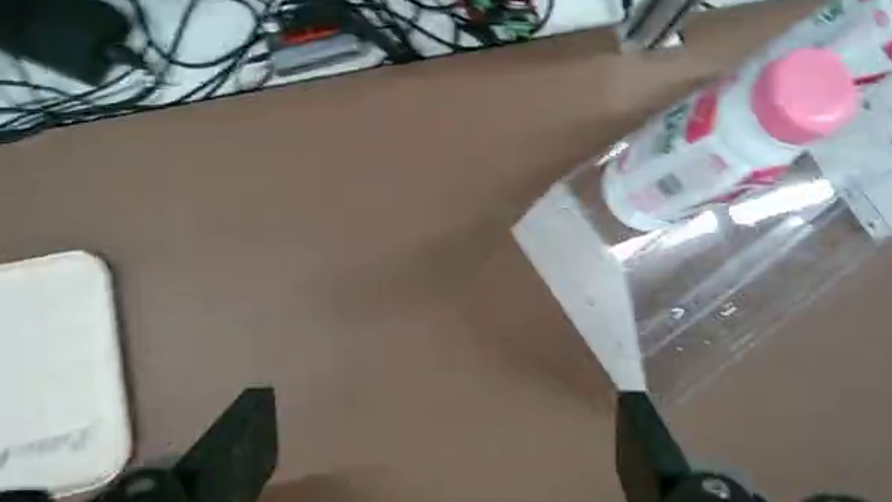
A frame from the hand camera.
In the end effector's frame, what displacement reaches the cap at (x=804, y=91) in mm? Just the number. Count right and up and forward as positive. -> (+144, +89, +102)
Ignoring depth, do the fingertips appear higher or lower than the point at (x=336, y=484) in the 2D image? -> higher
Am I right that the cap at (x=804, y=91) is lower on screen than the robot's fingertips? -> no
